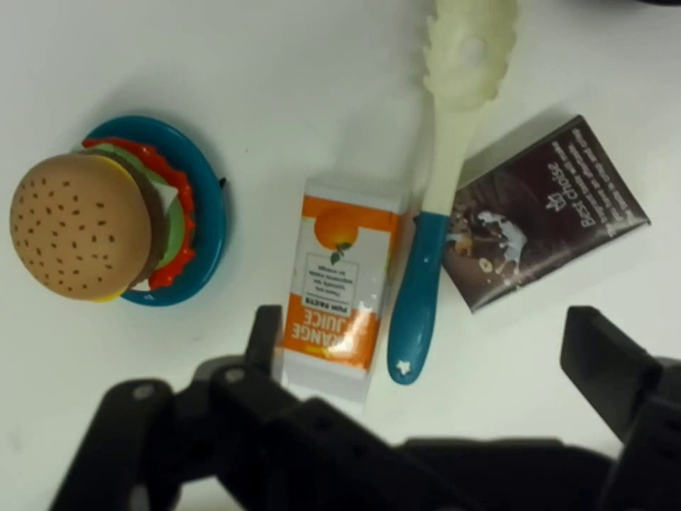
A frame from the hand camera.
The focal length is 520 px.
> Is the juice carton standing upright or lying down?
Lying down
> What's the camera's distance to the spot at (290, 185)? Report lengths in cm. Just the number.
25.0
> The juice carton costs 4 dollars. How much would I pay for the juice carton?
4 dollars
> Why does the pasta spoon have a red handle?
Its handle is teal blue, not red.
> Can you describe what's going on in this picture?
A black gripper reaches in from the bottom edge over a white surface. Laid out in front of it are a burger on a blue base, an orange and white juice carton, a pasta spoon and a dark brown packet with white print.
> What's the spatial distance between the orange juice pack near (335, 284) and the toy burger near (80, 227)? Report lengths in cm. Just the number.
10.6
